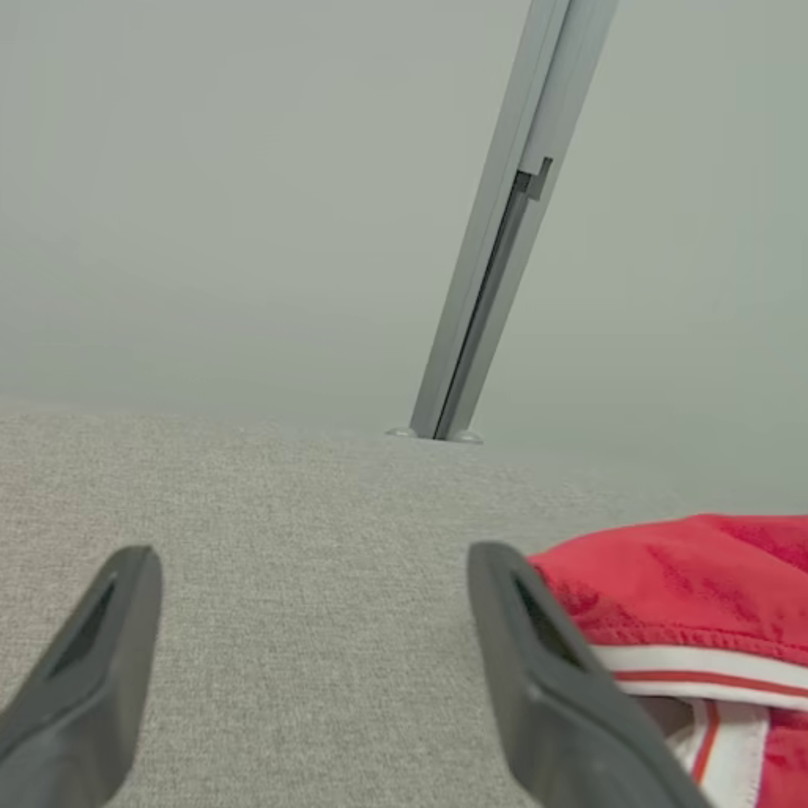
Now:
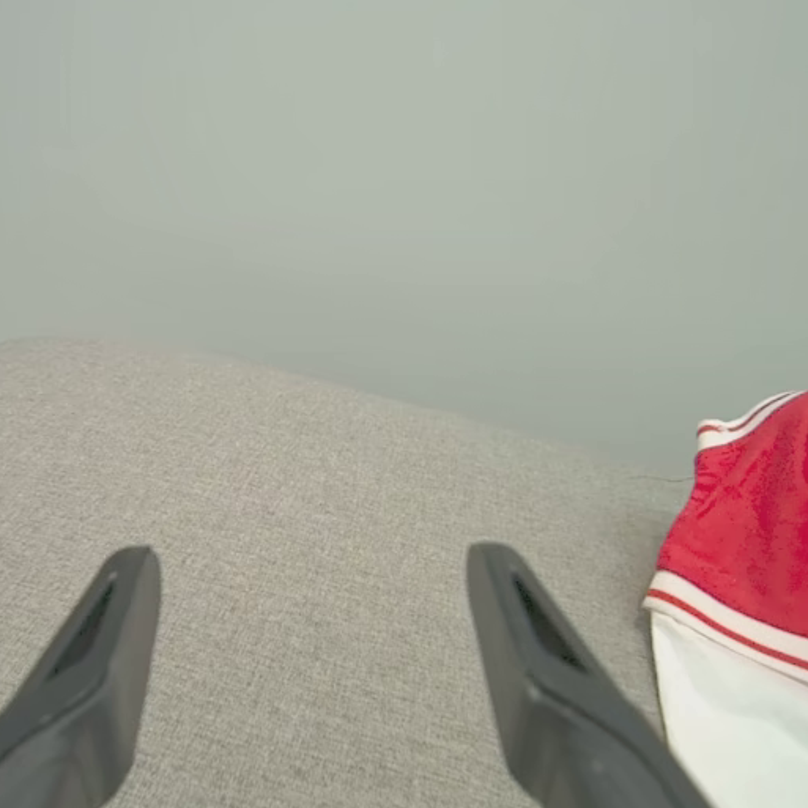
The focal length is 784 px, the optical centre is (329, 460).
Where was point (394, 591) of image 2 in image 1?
out of view
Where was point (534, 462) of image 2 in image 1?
[60, 443]
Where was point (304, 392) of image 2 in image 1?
out of view
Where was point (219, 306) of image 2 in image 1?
out of view
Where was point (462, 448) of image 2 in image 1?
out of view
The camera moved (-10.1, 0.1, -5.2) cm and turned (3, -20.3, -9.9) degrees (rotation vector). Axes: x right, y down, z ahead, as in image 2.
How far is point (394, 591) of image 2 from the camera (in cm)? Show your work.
In image 1: out of view, so can't triangulate
Depth by eye ≈ 29.4 cm
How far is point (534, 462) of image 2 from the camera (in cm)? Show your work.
In image 1: (60, 443)
Lens distortion: small
Corrected for the turn = (60, 443) rotated by (-3, 20.3, 9.9) degrees = (349, 464)
Parallax in x = 349 − 534 = -185 px
Pixels from centre = 349 − 329 = 20 px
Depth = (focal length × move right − pixels from centre × move ahead) / parallax = (784 × (-10.1) − 20 × (-5.2)) / (-185) = (-7918.4 − (-104)) / (-185) = -7814.4 / (-185) = 42.2 cm
